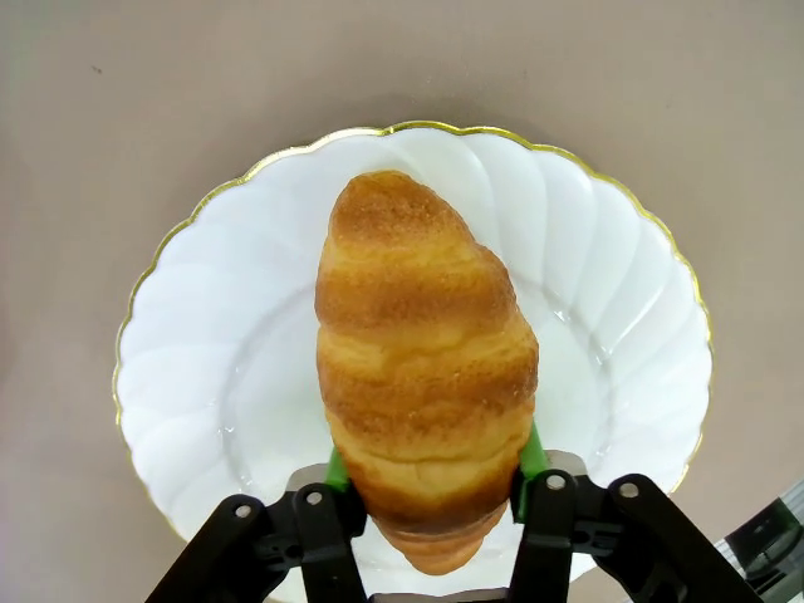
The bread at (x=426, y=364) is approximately 5.5 cm in width.
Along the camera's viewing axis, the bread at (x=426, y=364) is 10.3 cm out.
